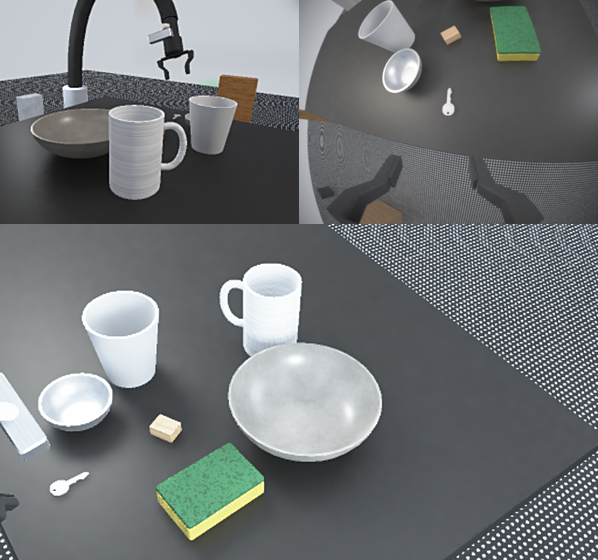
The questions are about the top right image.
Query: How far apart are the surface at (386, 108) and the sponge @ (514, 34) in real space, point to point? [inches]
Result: 10.6 in
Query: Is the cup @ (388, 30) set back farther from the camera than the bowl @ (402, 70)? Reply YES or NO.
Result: NO
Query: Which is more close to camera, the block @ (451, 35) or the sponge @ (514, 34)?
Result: The sponge
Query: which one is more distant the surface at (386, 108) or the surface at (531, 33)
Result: The surface at (386, 108)
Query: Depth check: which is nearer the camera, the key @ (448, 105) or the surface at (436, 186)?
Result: The key @ (448, 105)
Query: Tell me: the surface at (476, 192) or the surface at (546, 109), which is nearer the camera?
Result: The surface at (546, 109)
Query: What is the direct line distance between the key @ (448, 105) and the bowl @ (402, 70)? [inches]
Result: 4.9 in
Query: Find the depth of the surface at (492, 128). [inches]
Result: 7.4 in
